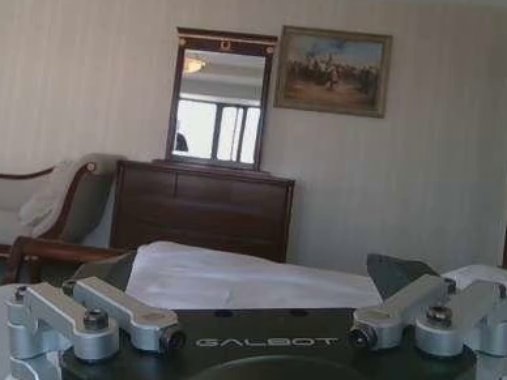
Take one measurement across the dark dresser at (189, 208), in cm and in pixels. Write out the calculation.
True span: about 111.9 cm
Edges: (116, 203), (289, 216)
Apparent span = sqrt((289 - 116)^2 + (216 - 203)^2) = 173 px
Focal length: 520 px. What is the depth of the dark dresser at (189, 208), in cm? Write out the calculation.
Depth = focal length * true span / apparent span = 520 * 111.9 / 173 = 336.3 cm
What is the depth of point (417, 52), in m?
3.70
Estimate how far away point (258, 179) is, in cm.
328.4
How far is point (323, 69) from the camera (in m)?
3.73
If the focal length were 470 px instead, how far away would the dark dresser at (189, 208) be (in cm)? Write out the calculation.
Depth = focal length * true span / apparent span = 470 * 111.9 / 173 = 304.0 cm
